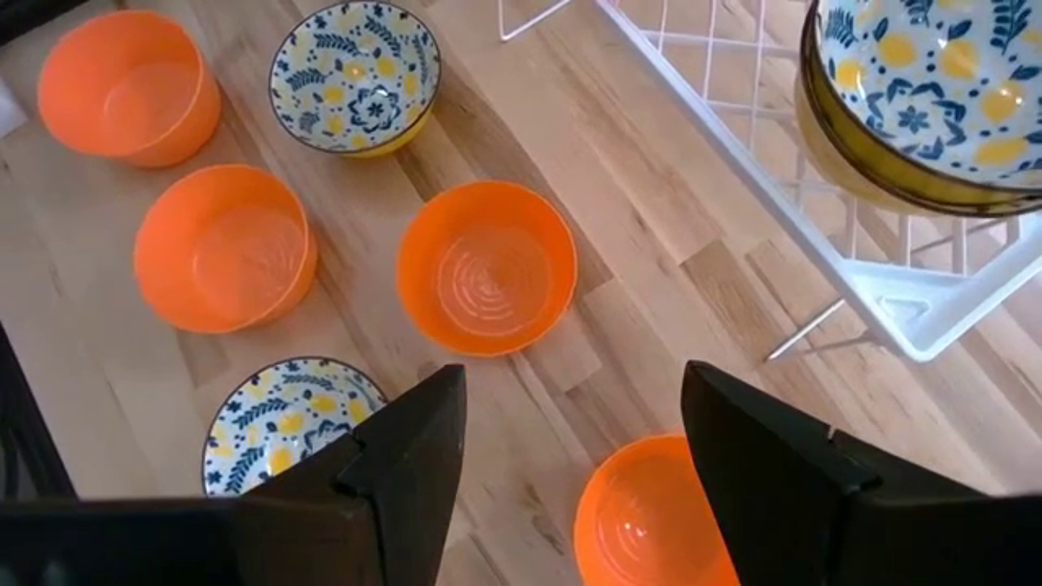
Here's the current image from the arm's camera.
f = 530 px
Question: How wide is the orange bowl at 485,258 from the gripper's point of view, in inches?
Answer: 4.8 in

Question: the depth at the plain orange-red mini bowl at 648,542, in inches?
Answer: 14.0 in

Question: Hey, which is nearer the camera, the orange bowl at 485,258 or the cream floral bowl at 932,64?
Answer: the cream floral bowl

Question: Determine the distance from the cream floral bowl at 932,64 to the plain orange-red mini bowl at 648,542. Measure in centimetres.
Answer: 31.2 cm

